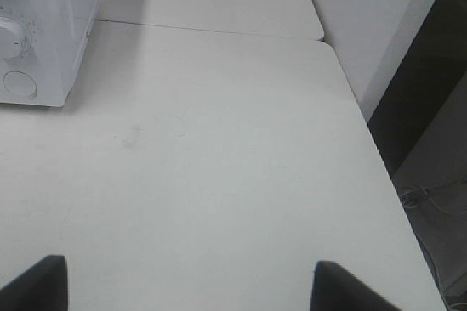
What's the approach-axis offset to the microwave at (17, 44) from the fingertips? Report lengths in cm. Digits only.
36
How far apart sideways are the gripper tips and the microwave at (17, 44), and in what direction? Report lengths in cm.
left: 17
